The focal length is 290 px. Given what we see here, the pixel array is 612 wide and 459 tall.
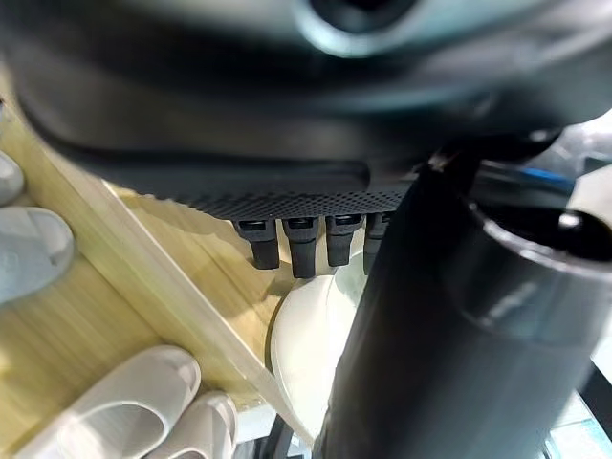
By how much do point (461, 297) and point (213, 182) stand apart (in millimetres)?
56

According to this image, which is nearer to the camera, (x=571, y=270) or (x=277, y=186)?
(x=571, y=270)

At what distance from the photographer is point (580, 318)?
5.0cm

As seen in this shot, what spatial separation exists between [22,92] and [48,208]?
32.6 centimetres

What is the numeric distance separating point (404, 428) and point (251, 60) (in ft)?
0.252

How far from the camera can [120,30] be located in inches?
1.68

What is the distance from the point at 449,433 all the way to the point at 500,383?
1.6cm

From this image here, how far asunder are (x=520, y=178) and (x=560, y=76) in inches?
0.66

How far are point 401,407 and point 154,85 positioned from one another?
7.7cm

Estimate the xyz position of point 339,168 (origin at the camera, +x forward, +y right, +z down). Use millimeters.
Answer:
(61, 4, -15)

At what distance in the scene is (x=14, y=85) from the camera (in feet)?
0.166

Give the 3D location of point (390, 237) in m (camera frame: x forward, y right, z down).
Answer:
(0.064, 0.016, -0.001)

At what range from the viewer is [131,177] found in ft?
0.212

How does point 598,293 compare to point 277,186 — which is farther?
point 277,186

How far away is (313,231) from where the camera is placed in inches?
5.21

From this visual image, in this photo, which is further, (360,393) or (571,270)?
(360,393)

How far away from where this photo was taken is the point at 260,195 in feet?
0.243

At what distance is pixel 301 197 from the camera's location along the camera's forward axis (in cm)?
7.6

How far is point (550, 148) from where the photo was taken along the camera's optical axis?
5.2 cm

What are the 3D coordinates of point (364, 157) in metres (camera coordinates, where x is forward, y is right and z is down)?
(0.058, 0.009, -0.017)

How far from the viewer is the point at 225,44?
44 millimetres
